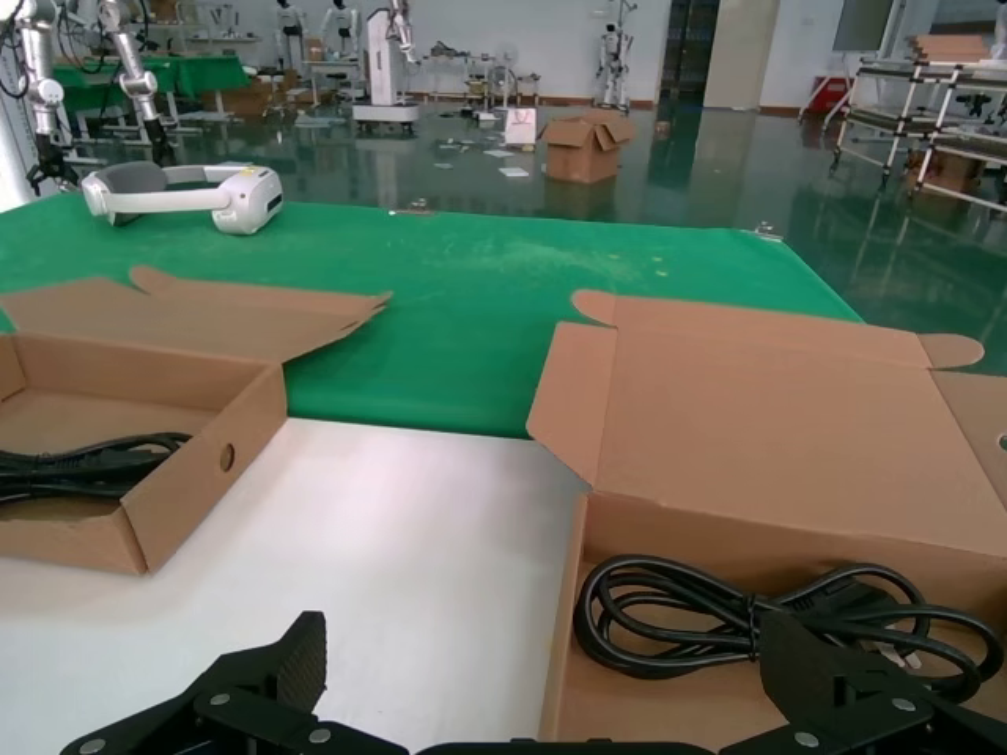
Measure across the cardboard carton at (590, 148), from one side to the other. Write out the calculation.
True size ≈ 38.2 cm
Edges: (587, 112), (593, 181)
Apparent size = √((593 - 587)² + (181 - 112)²) = 69 px
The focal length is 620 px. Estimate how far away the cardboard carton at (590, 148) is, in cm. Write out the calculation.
Distance = focal length × true size / apparent size = 620 × 38.2 / 69 = 343.2 cm
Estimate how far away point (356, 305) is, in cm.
63.9
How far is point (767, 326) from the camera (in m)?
0.479
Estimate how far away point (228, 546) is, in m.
0.370
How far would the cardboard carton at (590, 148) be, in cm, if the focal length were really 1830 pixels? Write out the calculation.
Distance = focal length × true size / apparent size = 1830 × 38.2 / 69 = 1013.1 cm
